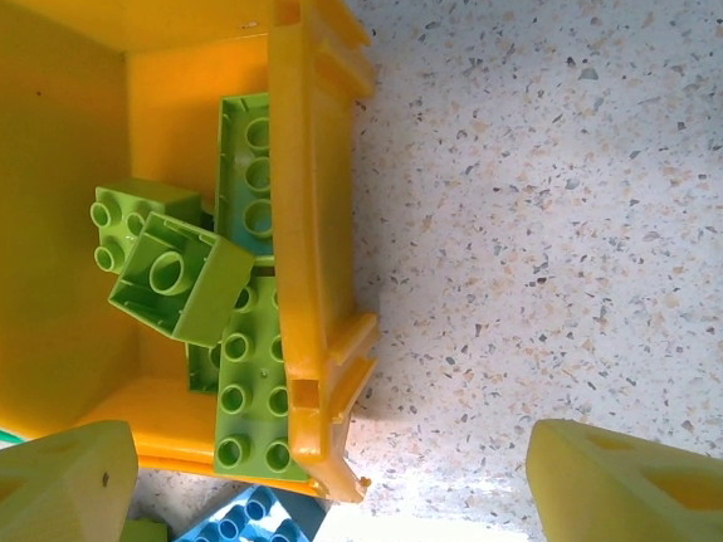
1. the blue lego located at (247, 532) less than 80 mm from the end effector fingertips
No.
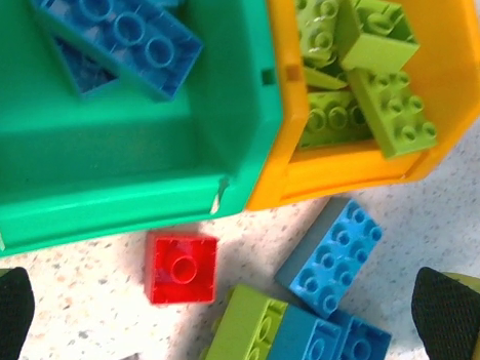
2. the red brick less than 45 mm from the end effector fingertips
No.
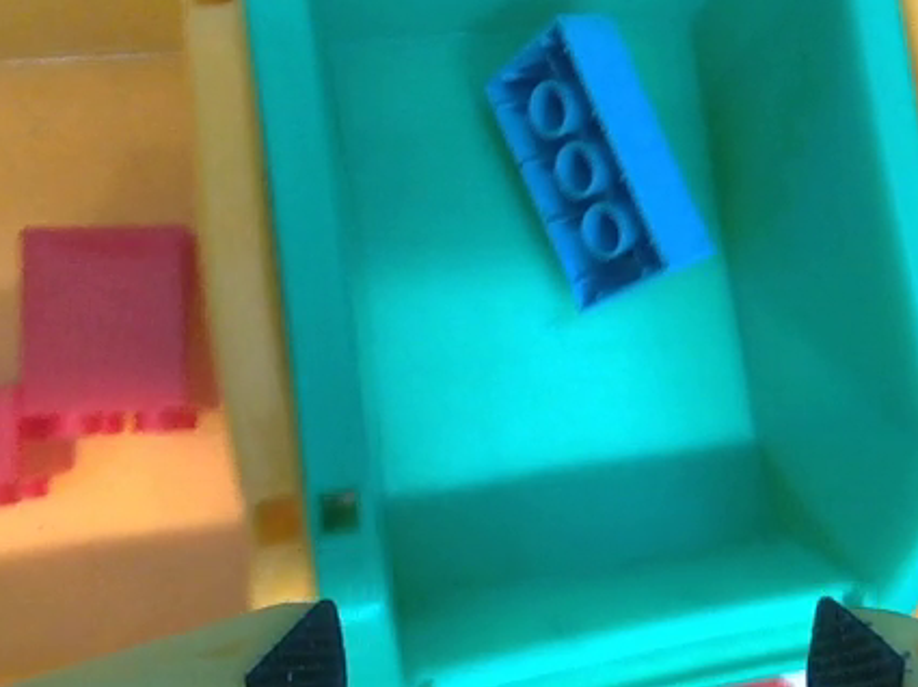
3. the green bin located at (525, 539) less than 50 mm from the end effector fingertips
No.
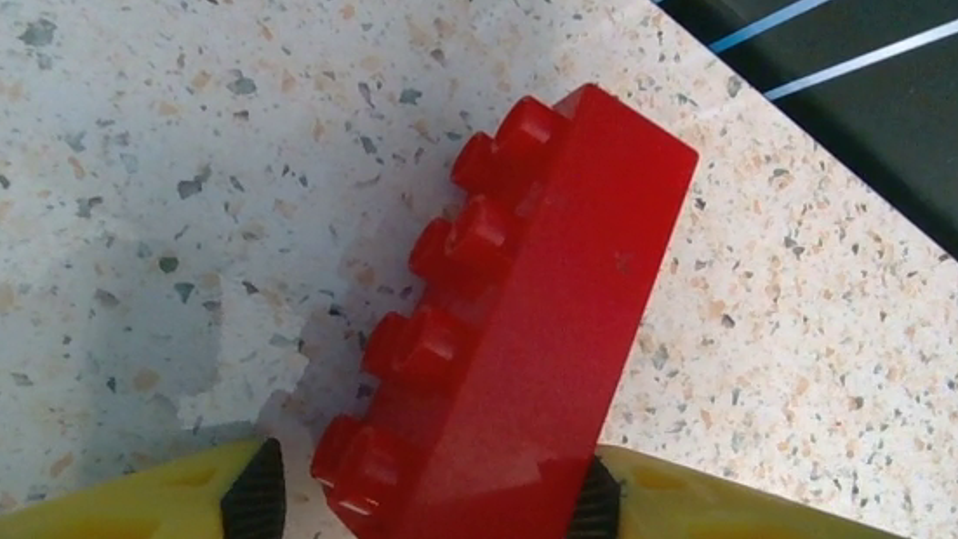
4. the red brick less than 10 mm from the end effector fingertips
No.
